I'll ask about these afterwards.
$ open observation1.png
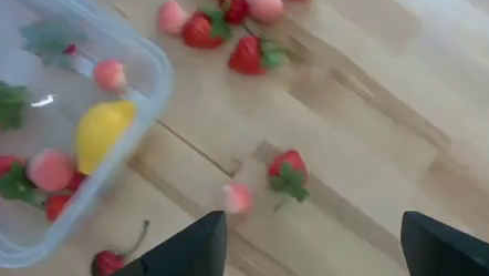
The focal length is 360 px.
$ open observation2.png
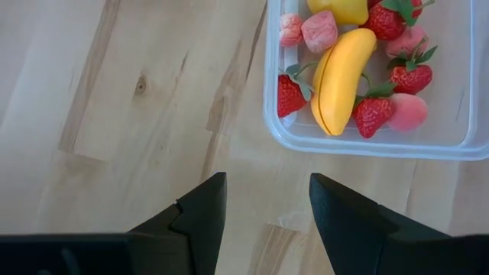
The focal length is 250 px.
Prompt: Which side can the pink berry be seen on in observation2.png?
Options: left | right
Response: right

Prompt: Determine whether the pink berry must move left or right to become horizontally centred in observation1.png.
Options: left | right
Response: right

